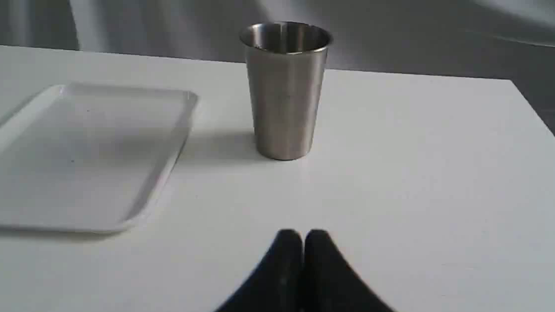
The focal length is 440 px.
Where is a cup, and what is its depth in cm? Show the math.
Location: (284, 94)
Edges: (283, 21), (304, 155)
Size in the image = √((304 − 283)² + (155 − 21)²) = 136 px
Actual size ≈ 13.8 cm
Depth = focal length × actual size / size in the image = 440 × 13.8 / 136 = 44.6 cm
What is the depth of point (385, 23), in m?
0.94
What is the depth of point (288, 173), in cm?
45.1
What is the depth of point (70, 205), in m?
0.39
